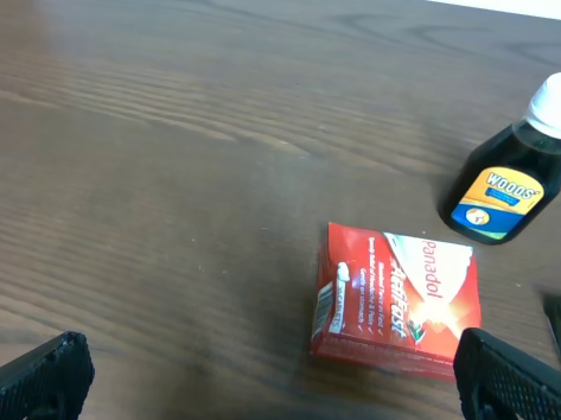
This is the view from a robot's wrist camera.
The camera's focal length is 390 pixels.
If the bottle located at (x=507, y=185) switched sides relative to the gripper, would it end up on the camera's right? No
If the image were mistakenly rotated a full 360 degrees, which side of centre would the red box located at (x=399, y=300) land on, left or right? Right
